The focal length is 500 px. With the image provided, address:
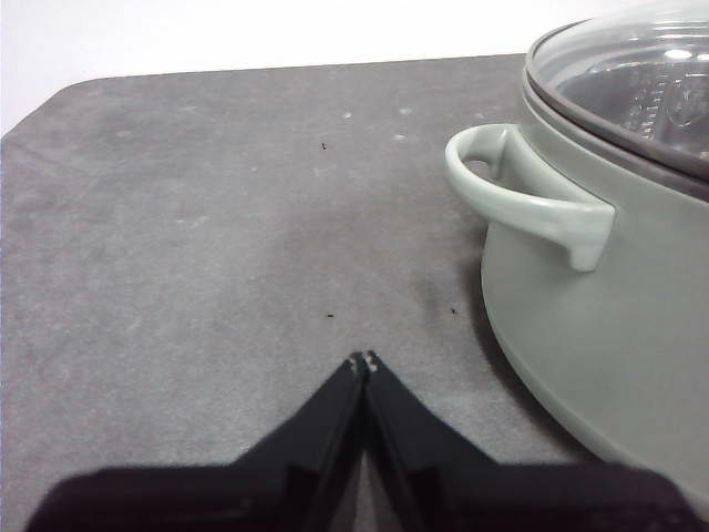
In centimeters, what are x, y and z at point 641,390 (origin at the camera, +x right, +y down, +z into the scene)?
(9.5, 4.2, 17.2)

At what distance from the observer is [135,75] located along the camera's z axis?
0.72 metres

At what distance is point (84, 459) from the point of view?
0.760 ft

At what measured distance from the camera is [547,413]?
24.2cm

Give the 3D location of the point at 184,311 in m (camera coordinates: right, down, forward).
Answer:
(-0.109, 0.028, 0.309)

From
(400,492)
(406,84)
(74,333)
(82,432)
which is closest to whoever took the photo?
(400,492)

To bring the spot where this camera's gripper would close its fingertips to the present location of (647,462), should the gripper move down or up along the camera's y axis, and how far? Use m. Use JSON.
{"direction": "down", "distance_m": 0.044}

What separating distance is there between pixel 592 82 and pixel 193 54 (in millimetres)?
603

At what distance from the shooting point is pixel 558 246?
179 millimetres

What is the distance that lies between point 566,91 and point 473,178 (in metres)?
0.11

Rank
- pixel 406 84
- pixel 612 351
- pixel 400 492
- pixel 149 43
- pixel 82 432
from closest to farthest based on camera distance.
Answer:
pixel 400 492 < pixel 612 351 < pixel 82 432 < pixel 406 84 < pixel 149 43

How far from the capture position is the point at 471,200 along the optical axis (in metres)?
0.17

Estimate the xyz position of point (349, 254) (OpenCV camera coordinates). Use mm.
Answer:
(-9, -9, 352)

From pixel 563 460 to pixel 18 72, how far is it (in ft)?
2.69

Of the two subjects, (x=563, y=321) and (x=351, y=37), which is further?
(x=351, y=37)

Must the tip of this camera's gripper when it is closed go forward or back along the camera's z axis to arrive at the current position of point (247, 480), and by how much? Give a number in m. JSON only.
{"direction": "back", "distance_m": 0.078}

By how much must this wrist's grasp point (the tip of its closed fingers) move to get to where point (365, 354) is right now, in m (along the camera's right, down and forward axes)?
(0.001, 0.021, 0.145)

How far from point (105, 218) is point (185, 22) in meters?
0.41

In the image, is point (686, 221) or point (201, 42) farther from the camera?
point (201, 42)

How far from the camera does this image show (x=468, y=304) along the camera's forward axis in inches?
12.05

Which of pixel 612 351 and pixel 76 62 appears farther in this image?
pixel 76 62

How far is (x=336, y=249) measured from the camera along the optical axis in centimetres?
35.7

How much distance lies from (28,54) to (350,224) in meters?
0.60

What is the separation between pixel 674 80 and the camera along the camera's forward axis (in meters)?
0.28

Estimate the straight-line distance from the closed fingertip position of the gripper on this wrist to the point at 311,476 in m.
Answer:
0.06

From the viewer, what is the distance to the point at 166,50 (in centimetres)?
70.0

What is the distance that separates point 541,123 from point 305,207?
246mm
